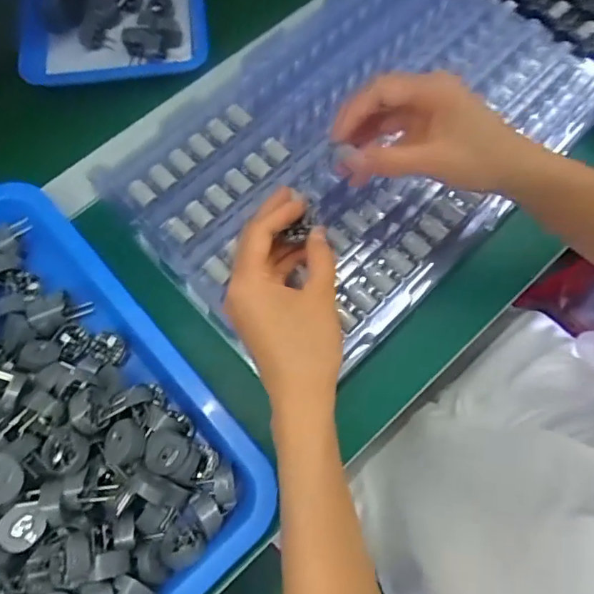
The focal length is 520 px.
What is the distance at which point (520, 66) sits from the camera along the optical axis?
43.7 centimetres

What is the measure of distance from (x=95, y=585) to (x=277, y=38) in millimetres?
419

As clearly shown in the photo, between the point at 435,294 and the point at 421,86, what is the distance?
0.159m

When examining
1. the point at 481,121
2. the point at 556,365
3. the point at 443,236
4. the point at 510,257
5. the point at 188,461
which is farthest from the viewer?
the point at 556,365

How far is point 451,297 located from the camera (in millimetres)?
417

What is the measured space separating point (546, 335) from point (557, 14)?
12.18 inches

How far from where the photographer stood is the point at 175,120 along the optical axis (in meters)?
0.401

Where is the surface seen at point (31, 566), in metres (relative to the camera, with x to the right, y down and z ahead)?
(-0.159, 0.161, 0.311)

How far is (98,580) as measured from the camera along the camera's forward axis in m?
0.313

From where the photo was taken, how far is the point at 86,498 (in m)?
0.338

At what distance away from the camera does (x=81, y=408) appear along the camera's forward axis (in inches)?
13.31

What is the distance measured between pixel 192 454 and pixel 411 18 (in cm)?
40.2

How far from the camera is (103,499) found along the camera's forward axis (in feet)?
1.114

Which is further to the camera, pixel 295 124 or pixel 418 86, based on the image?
pixel 295 124

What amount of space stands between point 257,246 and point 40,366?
0.610 feet

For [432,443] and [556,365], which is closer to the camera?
[432,443]

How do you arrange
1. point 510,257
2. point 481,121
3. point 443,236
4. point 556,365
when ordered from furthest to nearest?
point 556,365, point 510,257, point 443,236, point 481,121

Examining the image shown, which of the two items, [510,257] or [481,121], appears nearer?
[481,121]

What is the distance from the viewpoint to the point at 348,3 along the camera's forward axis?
1.488ft

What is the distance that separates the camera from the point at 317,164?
0.415m

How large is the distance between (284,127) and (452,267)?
6.75 inches

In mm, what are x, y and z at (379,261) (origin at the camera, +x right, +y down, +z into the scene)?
(60, -27, 385)

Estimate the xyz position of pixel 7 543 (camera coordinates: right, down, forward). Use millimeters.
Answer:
(-175, 148, 312)
